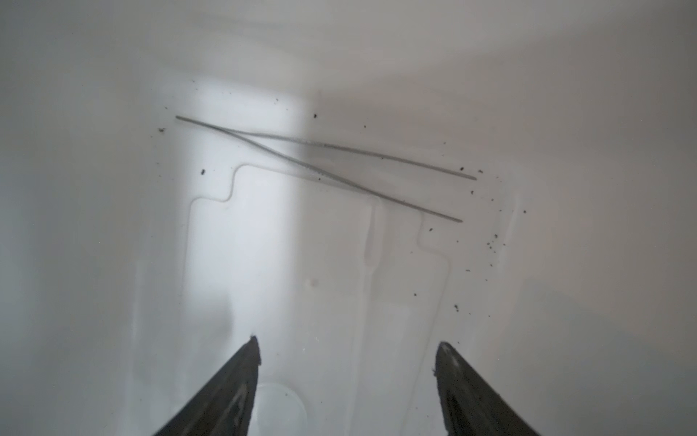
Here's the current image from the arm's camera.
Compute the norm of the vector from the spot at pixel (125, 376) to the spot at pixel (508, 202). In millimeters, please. 228 millimeters
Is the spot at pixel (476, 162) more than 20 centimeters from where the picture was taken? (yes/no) no
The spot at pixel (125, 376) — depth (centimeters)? 14.1 centimeters
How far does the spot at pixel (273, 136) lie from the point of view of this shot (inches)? 4.6 inches
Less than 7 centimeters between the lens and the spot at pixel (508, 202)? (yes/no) no
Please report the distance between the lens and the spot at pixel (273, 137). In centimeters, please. 11.7 centimeters
